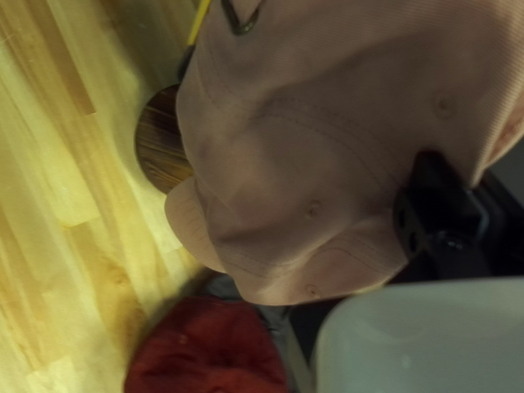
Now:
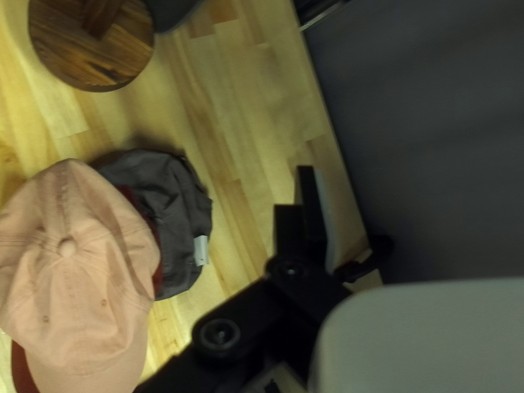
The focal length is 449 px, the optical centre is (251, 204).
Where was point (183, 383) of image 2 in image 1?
on the gripper
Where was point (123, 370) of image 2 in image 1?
out of view
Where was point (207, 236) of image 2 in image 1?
hidden
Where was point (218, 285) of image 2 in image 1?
out of view
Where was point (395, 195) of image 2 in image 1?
out of view
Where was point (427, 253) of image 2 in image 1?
out of view
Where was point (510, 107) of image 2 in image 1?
out of view
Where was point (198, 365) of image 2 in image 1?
on the gripper
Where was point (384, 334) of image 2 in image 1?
on the gripper
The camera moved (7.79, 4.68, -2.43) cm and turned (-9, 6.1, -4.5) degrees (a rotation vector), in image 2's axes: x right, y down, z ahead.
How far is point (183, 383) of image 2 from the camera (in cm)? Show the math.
Same point in image 1: it moves with the camera, so can't triangulate
Depth ≈ 8.6 cm
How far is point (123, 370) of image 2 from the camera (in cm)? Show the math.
Same point in image 1: out of view, so can't triangulate
Depth ≈ 47.5 cm
